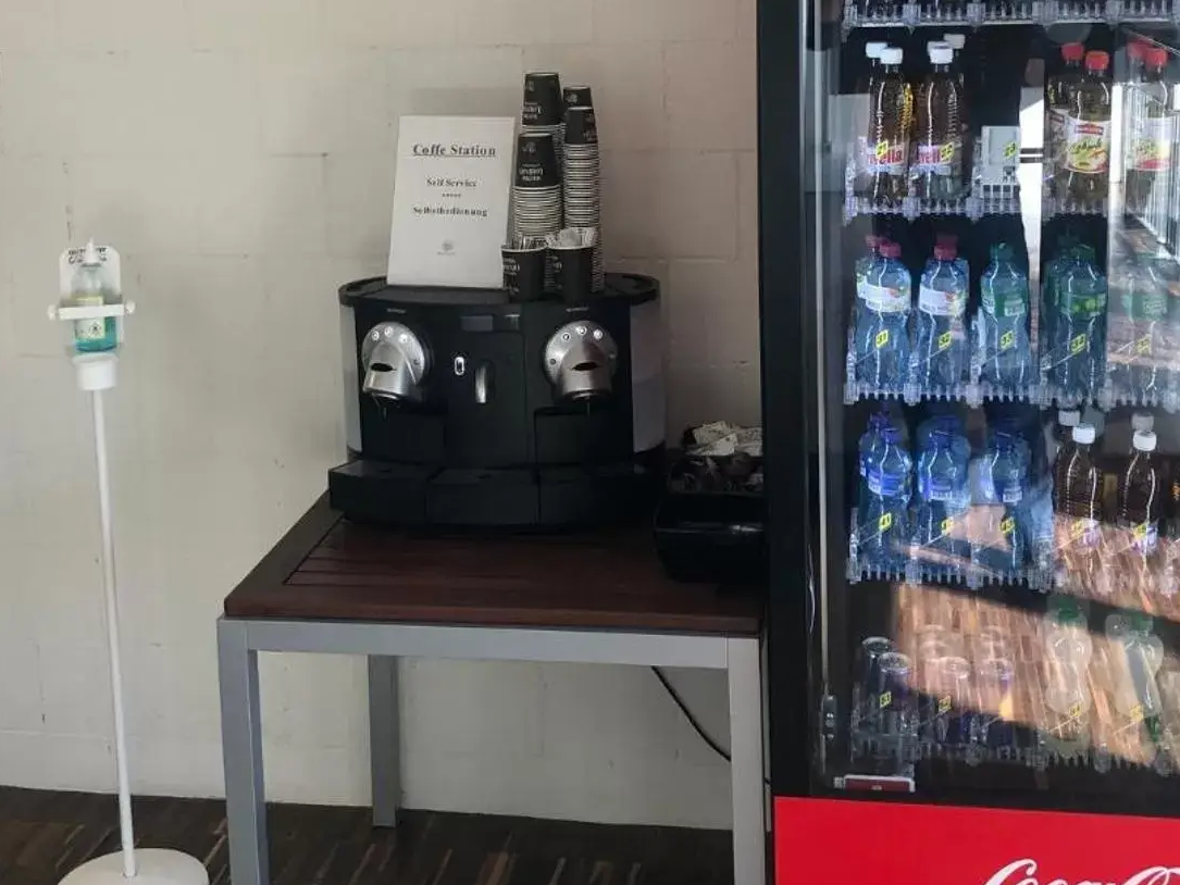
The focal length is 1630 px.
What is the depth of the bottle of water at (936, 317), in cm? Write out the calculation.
Edge pixels: (940, 234), (940, 399)
Real span ≈ 24.2 cm
Apparent span = 399 − 234 = 165 px
Distance from the camera = focal length × real span ÷ apparent span = 1630 × 24.2 ÷ 165 = 239.1 cm
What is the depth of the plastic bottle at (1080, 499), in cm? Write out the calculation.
Edge pixels: (1076, 423), (1080, 595)
Real span ≈ 25.4 cm
Apparent span = √((1080 − 1076)² + (595 − 423)²) = 172 px
Distance from the camera = focal length × real span ÷ apparent span = 1630 × 25.4 ÷ 172 = 240.7 cm
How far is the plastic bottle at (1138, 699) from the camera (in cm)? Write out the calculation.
Edge pixels: (1136, 612), (1146, 766)
Real span ≈ 22.6 cm
Apparent span = √((1146 − 1136)² + (766 − 612)²) = 154 px
Distance from the camera = focal length × real span ÷ apparent span = 1630 × 22.6 ÷ 154 = 239.2 cm
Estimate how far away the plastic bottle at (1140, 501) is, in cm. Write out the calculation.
Edge pixels: (1140, 429), (1140, 559)
Real span ≈ 19.2 cm
Apparent span = 559 − 429 = 130 px
Distance from the camera = focal length × real span ÷ apparent span = 1630 × 19.2 ÷ 130 = 240.7 cm
